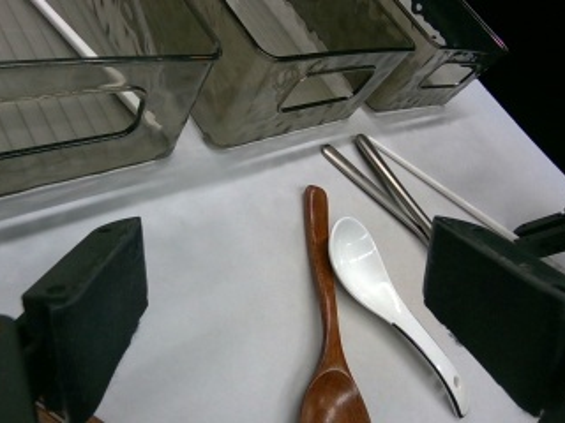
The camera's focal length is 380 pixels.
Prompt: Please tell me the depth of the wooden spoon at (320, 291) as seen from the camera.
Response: 8.6 inches

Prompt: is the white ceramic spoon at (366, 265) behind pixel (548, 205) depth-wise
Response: nope

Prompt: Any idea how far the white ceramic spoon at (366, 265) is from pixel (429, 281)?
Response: 5.6 inches

